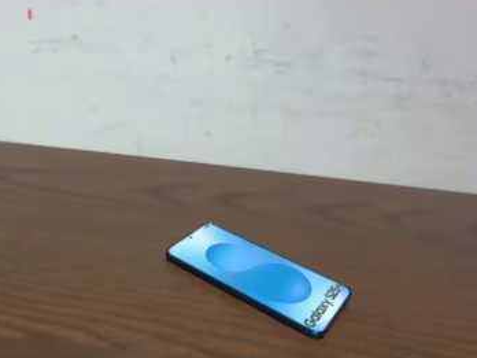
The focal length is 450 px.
Q1. Check the length of the phone.
A) 6 inches B) 11 inches
A1. A

Q2. Please report the distance between the lens and the phone.
A) 15 inches B) 46 inches C) 26 inches
A2. A

